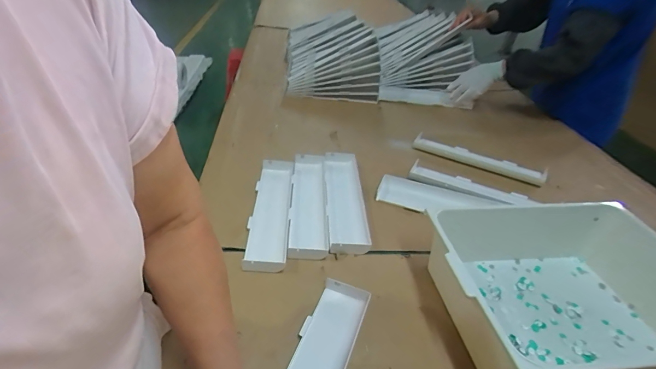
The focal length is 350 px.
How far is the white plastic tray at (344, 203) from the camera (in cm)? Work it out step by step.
Edge pixels: (342, 153), (352, 254)
Real span: about 22.4 cm
Apparent span = sqrt((352 - 342)^2 + (254 - 153)^2) = 101 px
Depth = focal length * real span / apparent span = 350 * 22.4 / 101 = 77.6 cm
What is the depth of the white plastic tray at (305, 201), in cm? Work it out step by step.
Edge pixels: (311, 154), (307, 259)
Real span: about 22.7 cm
Apparent span = sqrt((311 - 307)^2 + (259 - 154)^2) = 105 px
Depth = focal length * real span / apparent span = 350 * 22.7 / 105 = 75.7 cm
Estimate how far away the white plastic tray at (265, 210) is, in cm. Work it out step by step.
Edge pixels: (273, 160), (263, 271)
Real span: about 23.3 cm
Apparent span = sqrt((273 - 263)^2 + (271 - 160)^2) = 111 px
Depth = focal length * real span / apparent span = 350 * 23.3 / 111 = 73.5 cm
